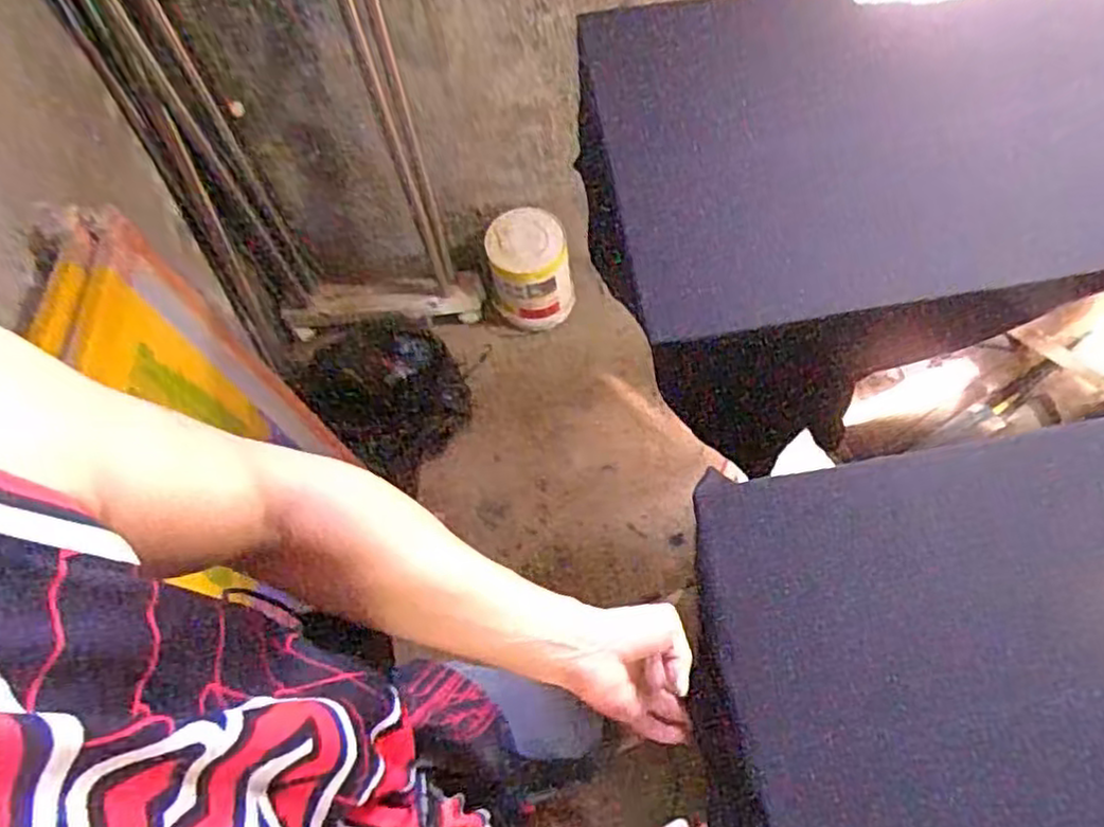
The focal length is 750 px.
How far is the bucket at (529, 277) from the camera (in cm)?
157.6
